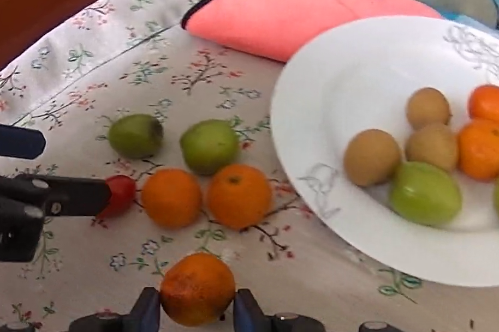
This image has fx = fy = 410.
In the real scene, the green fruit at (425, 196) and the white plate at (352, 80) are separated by 4 inches, point to point.
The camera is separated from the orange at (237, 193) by 8 inches.
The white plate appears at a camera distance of 9 inches.
